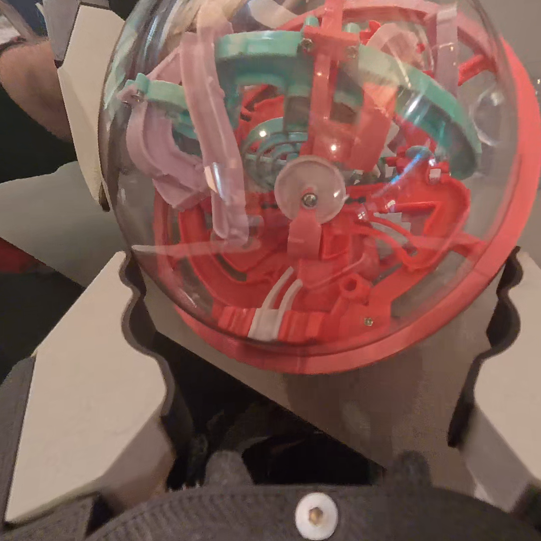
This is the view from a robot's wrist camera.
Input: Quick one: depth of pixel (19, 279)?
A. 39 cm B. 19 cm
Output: A.
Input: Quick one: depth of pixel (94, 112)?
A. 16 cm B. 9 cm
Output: A.
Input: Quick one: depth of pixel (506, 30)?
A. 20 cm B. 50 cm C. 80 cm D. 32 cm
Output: D.
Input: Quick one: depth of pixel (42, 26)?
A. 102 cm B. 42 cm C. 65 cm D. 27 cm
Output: C.
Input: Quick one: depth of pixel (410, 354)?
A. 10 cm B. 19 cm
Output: B.
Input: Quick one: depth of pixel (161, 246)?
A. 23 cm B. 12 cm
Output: B.
